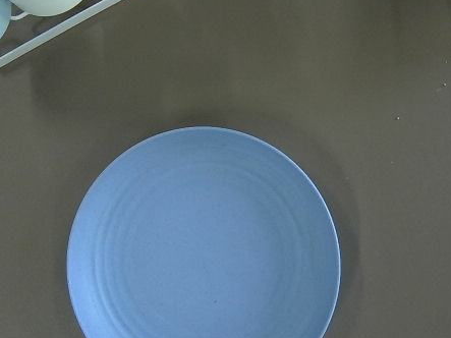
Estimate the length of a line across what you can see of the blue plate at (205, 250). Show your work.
Actual size ≈ 22.3 cm
Edges: (68, 254), (338, 254)
Size in pixels = 338 - 68 = 270 px
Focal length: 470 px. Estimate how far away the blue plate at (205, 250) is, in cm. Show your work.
Depth = focal length × actual size / size in pixels = 470 × 22.3 / 270 = 38.8 cm
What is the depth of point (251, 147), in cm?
39.7
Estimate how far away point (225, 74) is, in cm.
42.0
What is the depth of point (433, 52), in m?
0.41
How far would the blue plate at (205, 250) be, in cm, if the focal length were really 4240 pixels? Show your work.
Depth = focal length × actual size / size in pixels = 4240 × 22.3 / 270 = 350.2 cm
